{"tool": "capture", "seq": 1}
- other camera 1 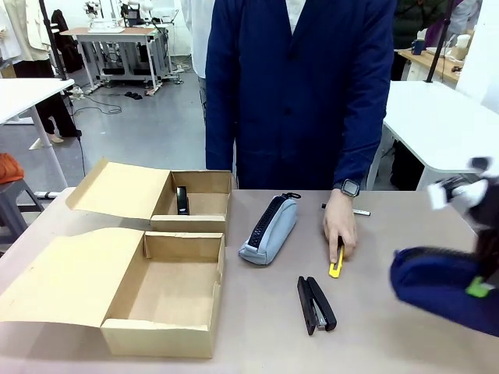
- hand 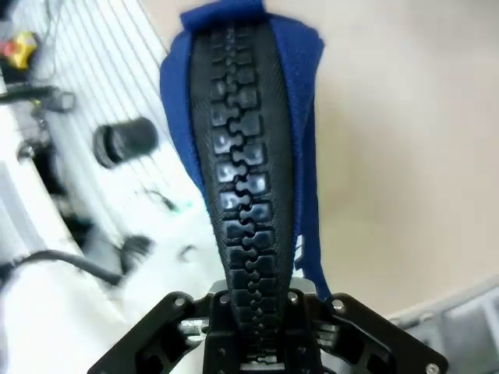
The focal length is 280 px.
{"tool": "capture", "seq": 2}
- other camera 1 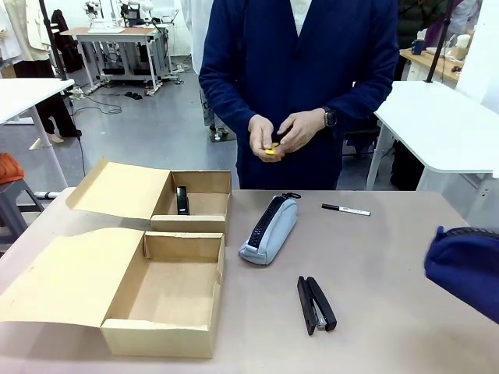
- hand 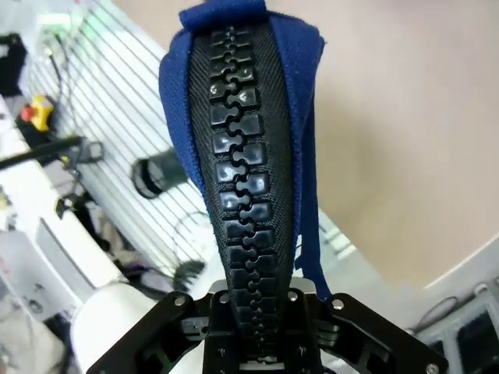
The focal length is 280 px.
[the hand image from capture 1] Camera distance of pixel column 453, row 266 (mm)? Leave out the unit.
283
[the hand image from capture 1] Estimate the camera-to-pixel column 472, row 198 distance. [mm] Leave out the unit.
249
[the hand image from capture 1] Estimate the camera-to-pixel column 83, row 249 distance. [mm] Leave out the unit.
666
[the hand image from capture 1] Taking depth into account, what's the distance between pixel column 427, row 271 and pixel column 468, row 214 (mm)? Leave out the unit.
88
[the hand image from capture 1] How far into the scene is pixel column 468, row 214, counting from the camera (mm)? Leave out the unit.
257
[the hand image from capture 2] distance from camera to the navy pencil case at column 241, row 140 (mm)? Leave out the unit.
66
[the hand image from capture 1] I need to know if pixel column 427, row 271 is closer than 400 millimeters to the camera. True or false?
True
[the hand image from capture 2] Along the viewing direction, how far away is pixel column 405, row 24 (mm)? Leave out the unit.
246
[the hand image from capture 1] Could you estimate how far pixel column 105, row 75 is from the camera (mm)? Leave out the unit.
513
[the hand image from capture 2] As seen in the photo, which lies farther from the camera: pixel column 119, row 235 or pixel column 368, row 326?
pixel column 119, row 235
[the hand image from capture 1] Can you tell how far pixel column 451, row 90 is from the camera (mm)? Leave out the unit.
221
